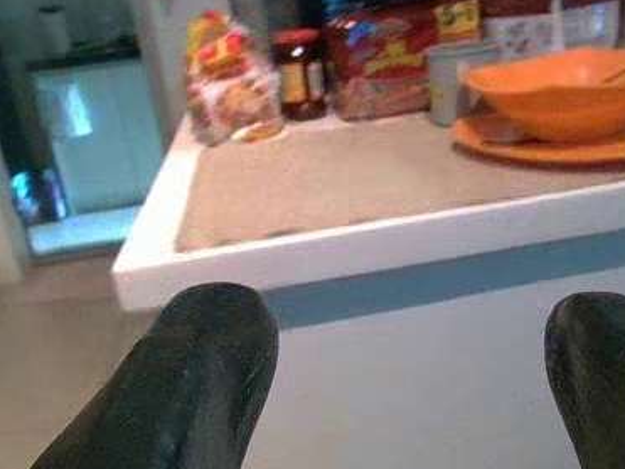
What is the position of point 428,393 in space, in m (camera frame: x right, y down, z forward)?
(0.096, 0.130, 0.554)

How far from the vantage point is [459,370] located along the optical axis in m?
0.549

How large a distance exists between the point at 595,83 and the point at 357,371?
1.215 ft

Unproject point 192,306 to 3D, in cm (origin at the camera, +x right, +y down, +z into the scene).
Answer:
(-1.6, 1.0, 9.4)

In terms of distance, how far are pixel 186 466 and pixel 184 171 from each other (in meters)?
0.661

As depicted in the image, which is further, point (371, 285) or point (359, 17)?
point (359, 17)

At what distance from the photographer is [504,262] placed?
0.514m

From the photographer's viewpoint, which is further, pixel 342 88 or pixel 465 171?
pixel 342 88

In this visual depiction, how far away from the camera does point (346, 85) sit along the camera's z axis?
0.824m

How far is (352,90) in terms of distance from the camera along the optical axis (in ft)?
2.693

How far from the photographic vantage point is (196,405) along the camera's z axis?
0.071m

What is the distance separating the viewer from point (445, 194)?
526mm

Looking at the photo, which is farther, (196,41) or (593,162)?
(196,41)

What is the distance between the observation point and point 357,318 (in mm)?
522

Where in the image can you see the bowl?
(563,93)

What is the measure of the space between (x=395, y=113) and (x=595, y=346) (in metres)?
0.762

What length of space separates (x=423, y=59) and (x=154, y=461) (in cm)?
79.8

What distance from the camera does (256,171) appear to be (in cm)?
66.7
